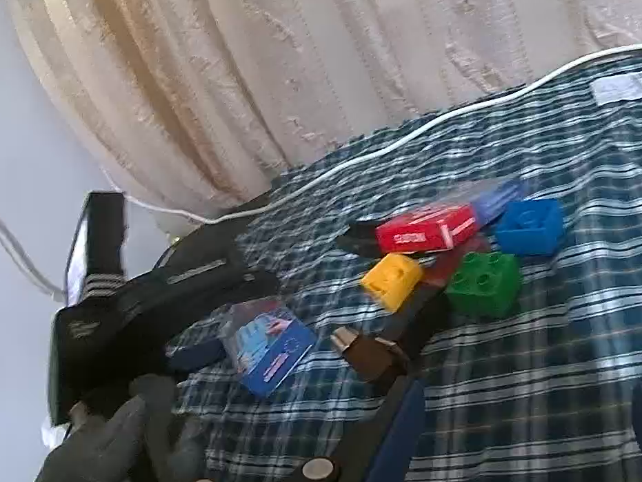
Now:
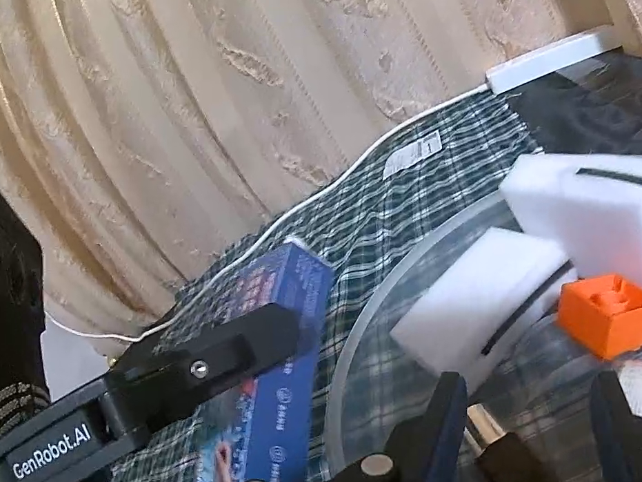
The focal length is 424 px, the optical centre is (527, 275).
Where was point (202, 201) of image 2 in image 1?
[338, 79]
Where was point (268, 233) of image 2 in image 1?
[420, 131]
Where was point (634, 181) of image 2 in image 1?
out of view
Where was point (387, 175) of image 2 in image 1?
[604, 101]
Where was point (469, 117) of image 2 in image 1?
out of view
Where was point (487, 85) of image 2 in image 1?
out of view
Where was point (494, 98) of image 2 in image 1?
out of view
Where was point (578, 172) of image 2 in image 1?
out of view
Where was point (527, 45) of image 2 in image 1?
out of view
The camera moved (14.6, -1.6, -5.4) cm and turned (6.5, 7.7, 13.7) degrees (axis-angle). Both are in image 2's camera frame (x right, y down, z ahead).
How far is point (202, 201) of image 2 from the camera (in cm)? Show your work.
Same point in image 1: (338, 79)
Lens distortion: too large to triangulate
Estimated depth ≈ 50.1 cm
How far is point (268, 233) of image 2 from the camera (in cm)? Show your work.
Same point in image 1: (420, 131)
Lens distortion: too large to triangulate
Estimated depth ≈ 51.6 cm
